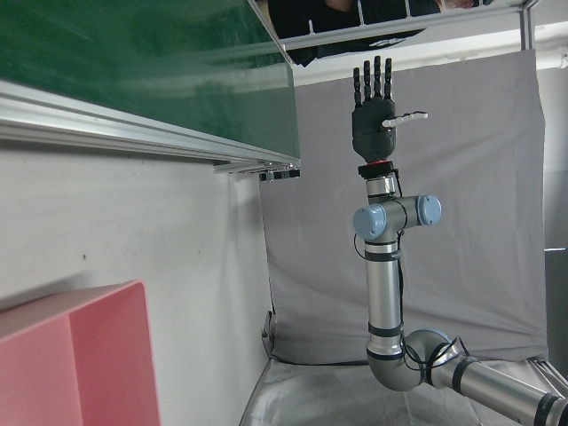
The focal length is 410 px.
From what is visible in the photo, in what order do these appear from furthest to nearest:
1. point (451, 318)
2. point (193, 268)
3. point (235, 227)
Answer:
point (451, 318) → point (235, 227) → point (193, 268)

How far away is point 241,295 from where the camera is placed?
3.967ft

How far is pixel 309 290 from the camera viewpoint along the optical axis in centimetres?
151.4

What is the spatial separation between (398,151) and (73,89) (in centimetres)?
125.7

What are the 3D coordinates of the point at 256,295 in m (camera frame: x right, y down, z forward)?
(-0.096, 0.275, 1.374)

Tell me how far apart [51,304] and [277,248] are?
1.136 meters

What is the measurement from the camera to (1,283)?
41.9 centimetres

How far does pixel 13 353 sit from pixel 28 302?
0.055 meters

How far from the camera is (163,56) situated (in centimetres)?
37.8

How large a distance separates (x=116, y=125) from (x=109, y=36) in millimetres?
65

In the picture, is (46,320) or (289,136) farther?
(289,136)

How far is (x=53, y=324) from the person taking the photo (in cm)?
47.7

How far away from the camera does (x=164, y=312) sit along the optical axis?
745mm

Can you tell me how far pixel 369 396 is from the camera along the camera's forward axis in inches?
46.04

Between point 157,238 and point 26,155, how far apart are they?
0.302m

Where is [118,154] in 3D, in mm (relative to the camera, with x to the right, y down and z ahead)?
(-261, -91, 639)

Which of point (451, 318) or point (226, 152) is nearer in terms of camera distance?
point (226, 152)

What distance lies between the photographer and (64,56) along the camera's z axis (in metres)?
0.249

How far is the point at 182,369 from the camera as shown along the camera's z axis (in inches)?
31.31

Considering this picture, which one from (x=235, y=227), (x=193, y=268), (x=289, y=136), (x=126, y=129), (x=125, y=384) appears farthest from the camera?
(x=235, y=227)

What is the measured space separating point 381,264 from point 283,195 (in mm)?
618

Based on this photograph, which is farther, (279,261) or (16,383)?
(279,261)

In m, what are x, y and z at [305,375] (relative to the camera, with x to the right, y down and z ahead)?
(0.063, 0.509, 1.281)
